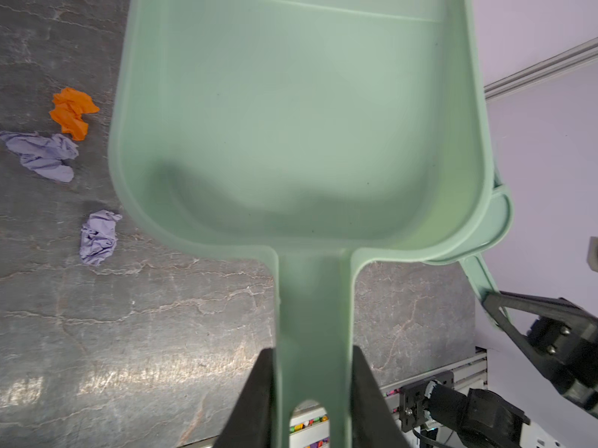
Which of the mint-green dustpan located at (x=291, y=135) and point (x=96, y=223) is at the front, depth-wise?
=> mint-green dustpan located at (x=291, y=135)
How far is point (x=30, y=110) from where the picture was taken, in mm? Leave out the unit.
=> 209
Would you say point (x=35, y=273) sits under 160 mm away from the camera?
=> No
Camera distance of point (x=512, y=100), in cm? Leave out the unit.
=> 72.2
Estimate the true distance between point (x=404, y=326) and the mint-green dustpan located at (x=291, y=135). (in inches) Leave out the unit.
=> 18.9
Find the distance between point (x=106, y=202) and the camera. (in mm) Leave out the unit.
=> 235
